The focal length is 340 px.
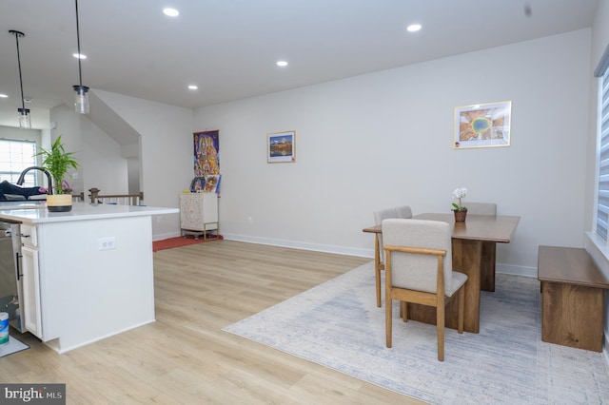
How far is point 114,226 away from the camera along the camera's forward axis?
250 cm

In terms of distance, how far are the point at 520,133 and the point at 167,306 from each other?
13.7 feet

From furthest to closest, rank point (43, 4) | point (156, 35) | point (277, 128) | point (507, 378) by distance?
point (277, 128) > point (156, 35) > point (43, 4) > point (507, 378)

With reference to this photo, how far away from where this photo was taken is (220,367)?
2084 millimetres

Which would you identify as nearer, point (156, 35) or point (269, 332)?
point (269, 332)

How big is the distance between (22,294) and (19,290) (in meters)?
0.05

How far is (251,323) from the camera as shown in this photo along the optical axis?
2.73m

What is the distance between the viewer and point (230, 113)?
655 cm

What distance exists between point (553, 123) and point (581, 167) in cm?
56

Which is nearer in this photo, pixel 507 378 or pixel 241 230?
pixel 507 378

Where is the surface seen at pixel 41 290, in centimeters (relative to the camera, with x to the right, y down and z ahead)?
(-167, 56, 215)

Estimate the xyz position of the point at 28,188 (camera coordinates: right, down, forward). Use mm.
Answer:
(-3584, -179, 4395)

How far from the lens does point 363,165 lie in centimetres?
499

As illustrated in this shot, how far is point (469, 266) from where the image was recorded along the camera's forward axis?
248cm

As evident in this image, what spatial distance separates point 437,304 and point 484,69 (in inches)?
128

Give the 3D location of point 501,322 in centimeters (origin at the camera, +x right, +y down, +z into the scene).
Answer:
(155, 95, 266)

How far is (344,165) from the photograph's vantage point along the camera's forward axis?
5.18 meters

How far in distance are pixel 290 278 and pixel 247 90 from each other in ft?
11.2

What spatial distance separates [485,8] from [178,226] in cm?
624

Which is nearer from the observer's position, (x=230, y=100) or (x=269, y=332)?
(x=269, y=332)

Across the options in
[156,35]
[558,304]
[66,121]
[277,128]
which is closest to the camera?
[558,304]

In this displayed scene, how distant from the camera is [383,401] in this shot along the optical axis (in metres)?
1.73

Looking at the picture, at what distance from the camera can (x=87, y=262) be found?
7.73 feet
